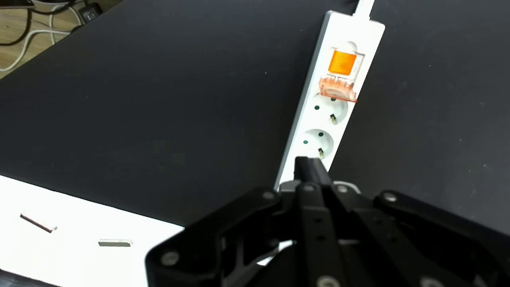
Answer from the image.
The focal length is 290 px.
Any idea how wide the orange switch is? Report lengths in cm.
2.2 cm
Compare the depth of the white board and the orange switch. Which is farther?
the white board
